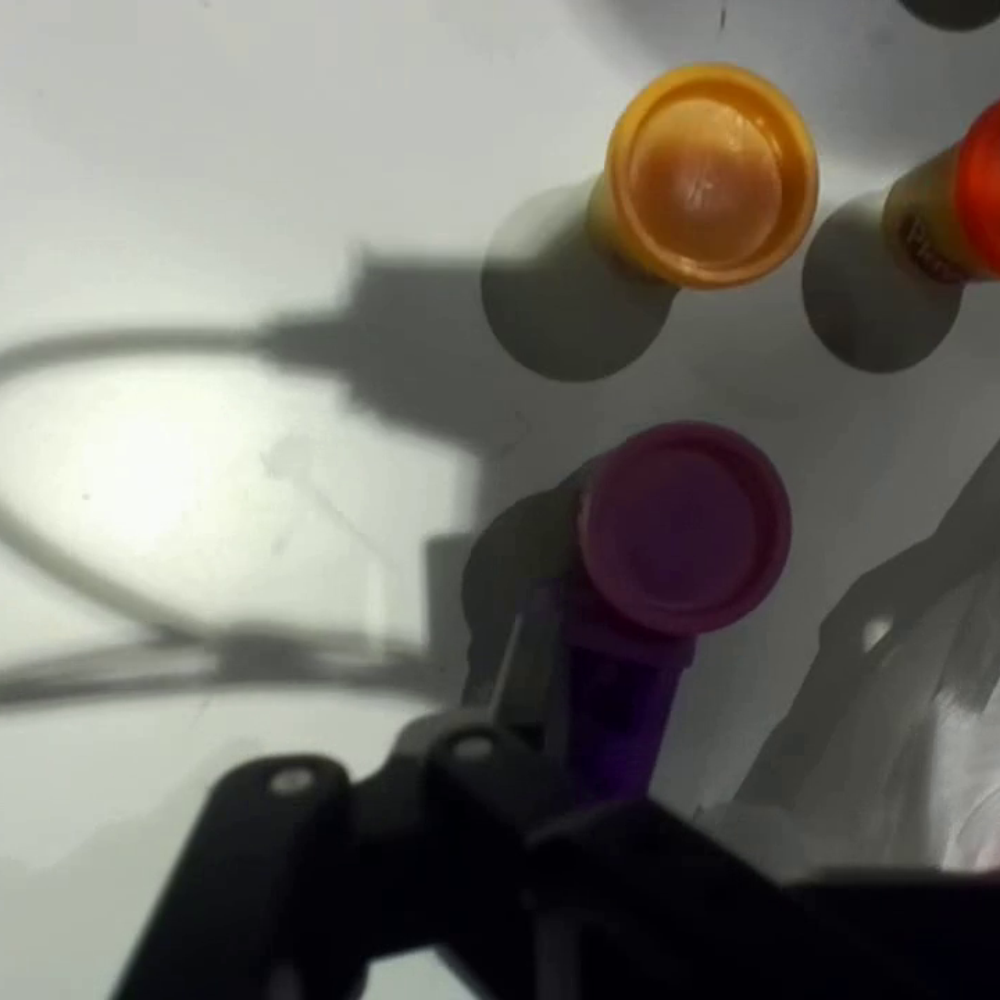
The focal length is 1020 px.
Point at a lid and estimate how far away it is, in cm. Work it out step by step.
Position in the image: (682, 504)
Edges: (583, 554), (788, 502)
Size in pixels = sqrt((788 - 583)**2 + (554 - 502)**2) = 211 px
True size ~ 5.0 cm
Distance = focal length * true size / size in pixels = 1020 * 5.0 / 211 = 24.2 cm
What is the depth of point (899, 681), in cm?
29.3
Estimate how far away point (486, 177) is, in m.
0.272
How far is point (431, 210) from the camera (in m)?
0.269
